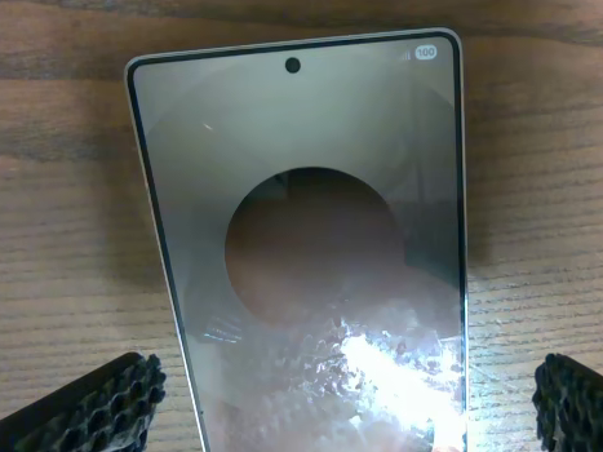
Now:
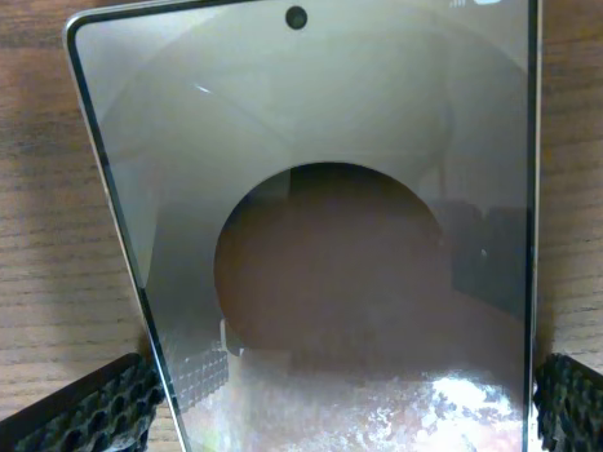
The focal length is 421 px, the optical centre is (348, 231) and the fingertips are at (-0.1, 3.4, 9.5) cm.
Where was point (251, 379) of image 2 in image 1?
[251, 338]
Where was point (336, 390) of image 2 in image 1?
[316, 345]
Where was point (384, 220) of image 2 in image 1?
[356, 212]
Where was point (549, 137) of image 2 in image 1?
[477, 153]
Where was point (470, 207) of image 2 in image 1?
[417, 201]
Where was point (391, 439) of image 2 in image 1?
[360, 388]
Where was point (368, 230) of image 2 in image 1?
[344, 219]
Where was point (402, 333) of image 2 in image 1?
[370, 301]
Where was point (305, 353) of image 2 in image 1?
[293, 316]
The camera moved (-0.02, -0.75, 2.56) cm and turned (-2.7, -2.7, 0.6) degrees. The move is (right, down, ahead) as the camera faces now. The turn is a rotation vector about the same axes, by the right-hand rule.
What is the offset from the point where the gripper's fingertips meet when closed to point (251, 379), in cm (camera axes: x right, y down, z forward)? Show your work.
In image 1: (251, 338)
Lens distortion: small
Corrected for the turn = (251, 338) rotated by (2.7, 2.7, -0.6) degrees = (274, 317)
Disparity in y = 317 - 379 = -62 px
Pixels from centre = 317 - 231 = 86 px
Depth = (focal length * move down - pixels from centre * move ahead) / disparity = (421 * (-0.75) - 86 * 2.56) / (-62) = (-315.75 - 220.16) / (-62) = -535.91 / (-62) = 8.6 cm
Right of the camera = (x - centre x) * depth / focal length = (251 - 348) * 8.6 / 421 = -2.0 cm
Down from the camera = (y - centre y) * depth / focal length = (379 - 231) * 8.6 / 421 = 3.0 cm
From the fingertips = (right, down, depth) - fingertips = (-2.0, 3.0, 8.6) - (-0.1, 3.4, 9.5) = (-1.9, -0.4, -0.9) cm
Between the fingers? yes
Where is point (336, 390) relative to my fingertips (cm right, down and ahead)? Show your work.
In image 1: (316, 345)
Lens distortion: small
Corrected for the turn = (316, 345) rotated by (2.7, 2.7, -0.6) degrees = (337, 324)
Disparity in y = 324 - 390 = -66 px
Pixels from centre = 324 - 231 = 93 px
Depth = (focal length * move down - pixels from centre * move ahead) / disparity = (421 * (-0.75) - 93 * 2.56) / (-66) = (-315.75 - 238.08) / (-66) = -553.83 / (-66) = 8.4 cm
Right of the camera = (x - centre x) * depth / focal length = (336 - 348) * 8.4 / 421 = -0.2 cm
Down from the camera = (y - centre y) * depth / focal length = (390 - 231) * 8.4 / 421 = 3.2 cm
From the fingertips = (right, down, depth) - fingertips = (-0.2, 3.2, 8.4) - (-0.1, 3.4, 9.5) = (-0.1, -0.2, -1.1) cm
Between the fingers? yes
